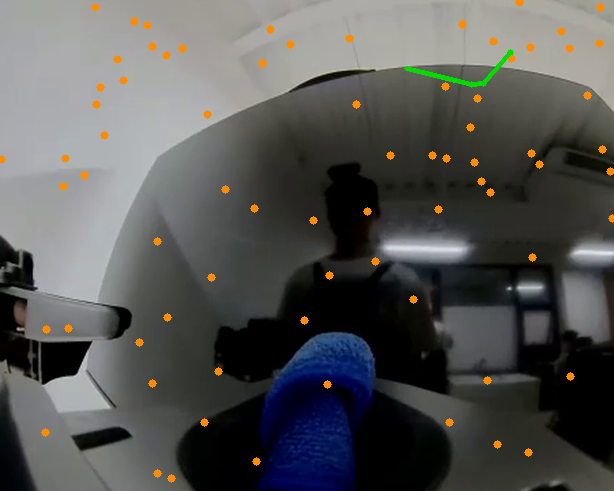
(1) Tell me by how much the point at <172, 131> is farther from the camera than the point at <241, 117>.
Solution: 13.3 in
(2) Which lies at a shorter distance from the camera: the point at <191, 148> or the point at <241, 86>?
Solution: the point at <191, 148>
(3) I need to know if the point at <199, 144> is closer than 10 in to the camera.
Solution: no
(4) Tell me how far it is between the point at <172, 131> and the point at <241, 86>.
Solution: 27.9 in
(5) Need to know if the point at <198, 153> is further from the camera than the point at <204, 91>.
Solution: no
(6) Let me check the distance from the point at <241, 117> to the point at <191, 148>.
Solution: 6.8 in
